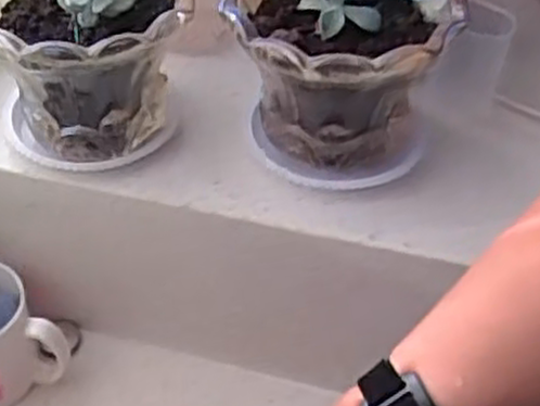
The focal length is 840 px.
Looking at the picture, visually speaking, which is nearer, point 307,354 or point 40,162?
point 40,162

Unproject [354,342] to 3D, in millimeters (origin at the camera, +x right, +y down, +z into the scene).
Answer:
(62, 103, 635)

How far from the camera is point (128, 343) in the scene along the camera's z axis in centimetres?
72.1

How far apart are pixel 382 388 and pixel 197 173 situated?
22.8 centimetres

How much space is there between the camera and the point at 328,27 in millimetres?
549

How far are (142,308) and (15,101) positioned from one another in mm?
196

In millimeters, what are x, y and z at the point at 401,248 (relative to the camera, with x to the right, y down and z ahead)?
(87, 30, 570)

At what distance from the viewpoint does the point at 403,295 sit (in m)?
0.59

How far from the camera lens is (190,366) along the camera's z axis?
2.316 ft

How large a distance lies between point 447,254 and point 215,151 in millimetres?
184

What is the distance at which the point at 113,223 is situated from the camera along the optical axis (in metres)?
0.62

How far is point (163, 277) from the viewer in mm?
654

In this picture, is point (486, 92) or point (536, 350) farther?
point (486, 92)

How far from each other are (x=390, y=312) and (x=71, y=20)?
0.979 feet

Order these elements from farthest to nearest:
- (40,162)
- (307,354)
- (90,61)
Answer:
(307,354) → (40,162) → (90,61)

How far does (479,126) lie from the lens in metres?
0.67

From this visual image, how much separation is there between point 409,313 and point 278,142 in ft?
0.49

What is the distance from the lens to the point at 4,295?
0.66 metres

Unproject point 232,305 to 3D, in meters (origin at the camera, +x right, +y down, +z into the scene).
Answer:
(-0.029, 0.079, 0.653)

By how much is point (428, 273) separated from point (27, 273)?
341 mm

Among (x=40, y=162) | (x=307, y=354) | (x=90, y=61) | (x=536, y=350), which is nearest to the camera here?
(x=536, y=350)

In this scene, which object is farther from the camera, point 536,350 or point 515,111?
point 515,111

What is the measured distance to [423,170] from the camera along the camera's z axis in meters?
0.61
